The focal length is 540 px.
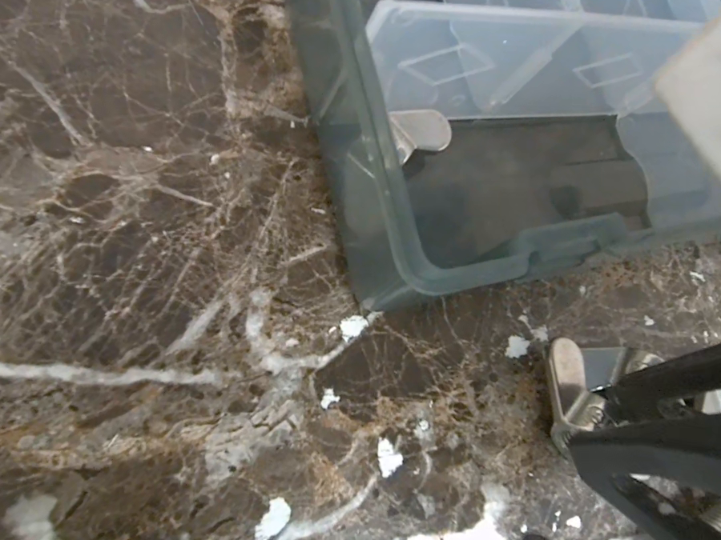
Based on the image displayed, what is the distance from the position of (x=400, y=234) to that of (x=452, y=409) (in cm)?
7.2

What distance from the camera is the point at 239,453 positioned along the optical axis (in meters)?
0.152

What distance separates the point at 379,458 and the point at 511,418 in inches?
2.03

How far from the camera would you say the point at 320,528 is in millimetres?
155

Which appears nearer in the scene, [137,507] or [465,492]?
[137,507]

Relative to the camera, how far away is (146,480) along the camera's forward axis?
141mm

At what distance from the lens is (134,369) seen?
0.147 metres

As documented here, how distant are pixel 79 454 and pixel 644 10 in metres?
0.254

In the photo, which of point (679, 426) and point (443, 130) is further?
point (443, 130)

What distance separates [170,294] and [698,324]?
0.216m

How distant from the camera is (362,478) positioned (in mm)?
163

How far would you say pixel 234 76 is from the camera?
18.3cm

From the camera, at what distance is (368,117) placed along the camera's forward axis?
143 millimetres

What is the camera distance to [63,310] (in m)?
0.144

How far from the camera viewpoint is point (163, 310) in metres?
0.154

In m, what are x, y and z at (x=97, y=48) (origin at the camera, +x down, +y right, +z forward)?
(-0.066, -0.084, 0.167)

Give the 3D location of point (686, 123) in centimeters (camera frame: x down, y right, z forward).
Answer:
(-2.5, 5.8, 9.9)

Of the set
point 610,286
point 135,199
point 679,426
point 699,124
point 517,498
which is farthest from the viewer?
point 610,286

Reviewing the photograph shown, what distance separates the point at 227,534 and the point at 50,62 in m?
0.140

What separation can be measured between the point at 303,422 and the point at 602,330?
12.5 centimetres

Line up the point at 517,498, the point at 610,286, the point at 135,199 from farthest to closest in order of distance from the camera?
the point at 610,286 > the point at 517,498 > the point at 135,199

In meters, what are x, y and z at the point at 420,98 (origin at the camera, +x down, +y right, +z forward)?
(-0.054, 0.020, 0.183)

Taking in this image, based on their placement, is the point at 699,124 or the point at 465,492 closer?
the point at 699,124
